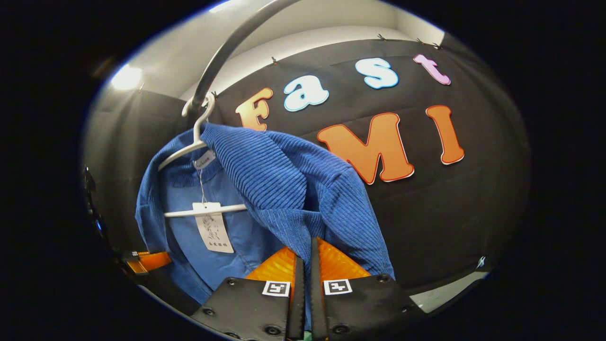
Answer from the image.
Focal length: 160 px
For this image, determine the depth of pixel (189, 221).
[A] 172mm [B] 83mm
A
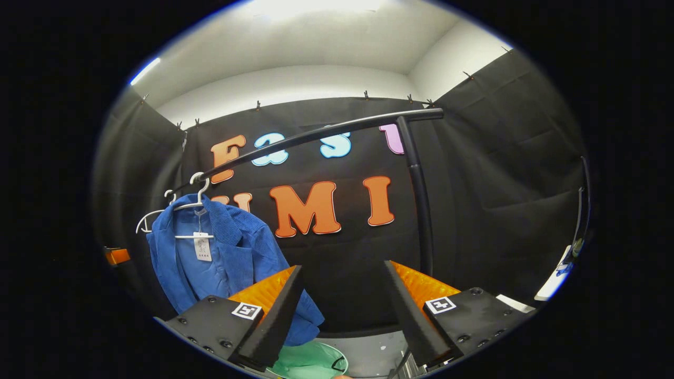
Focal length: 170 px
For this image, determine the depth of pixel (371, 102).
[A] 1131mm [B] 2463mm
A
